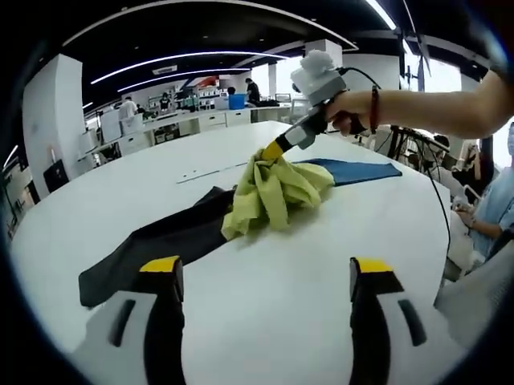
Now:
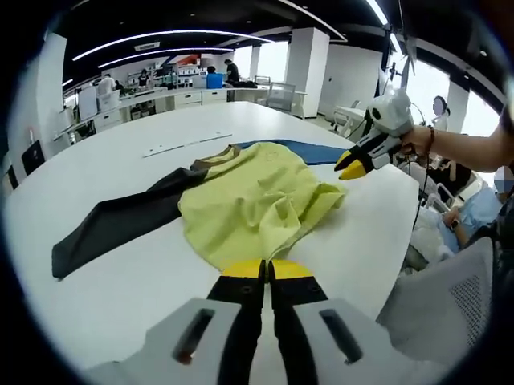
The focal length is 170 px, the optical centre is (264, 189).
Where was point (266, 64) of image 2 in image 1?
[283, 81]
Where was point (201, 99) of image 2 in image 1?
[225, 120]
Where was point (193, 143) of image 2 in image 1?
[228, 168]
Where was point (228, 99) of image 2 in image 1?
[252, 119]
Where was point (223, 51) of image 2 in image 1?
[240, 71]
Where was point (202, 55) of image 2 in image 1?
[220, 76]
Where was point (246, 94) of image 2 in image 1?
[269, 112]
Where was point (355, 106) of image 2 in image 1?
hidden
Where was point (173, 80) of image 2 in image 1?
[195, 102]
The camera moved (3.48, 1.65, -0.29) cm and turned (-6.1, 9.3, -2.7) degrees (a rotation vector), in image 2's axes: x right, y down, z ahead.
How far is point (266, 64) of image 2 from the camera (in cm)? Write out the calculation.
In image 1: (283, 81)
Lens distortion: too large to triangulate
Depth ≈ 479.8 cm
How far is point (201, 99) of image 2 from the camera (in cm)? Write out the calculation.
In image 1: (225, 120)
Lens distortion: too large to triangulate
Depth ≈ 200.4 cm
